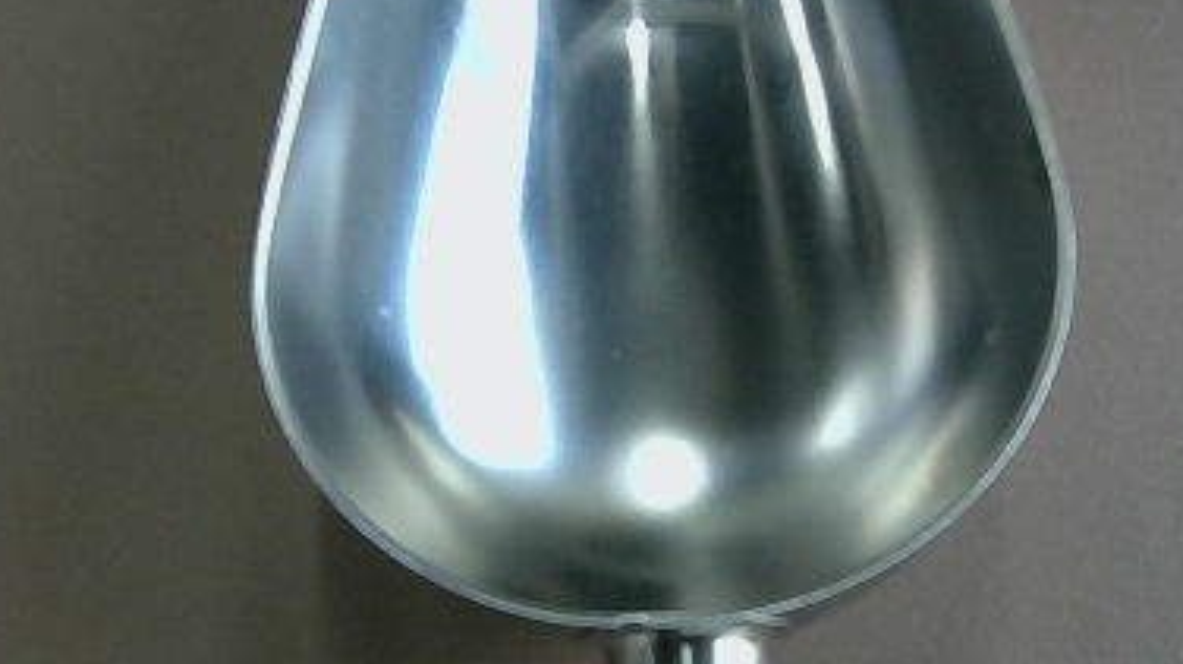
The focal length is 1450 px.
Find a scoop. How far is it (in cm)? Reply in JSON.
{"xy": [665, 240], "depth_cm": 19.4}
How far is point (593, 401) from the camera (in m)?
0.186
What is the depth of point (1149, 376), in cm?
20.9
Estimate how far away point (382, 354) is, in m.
0.176
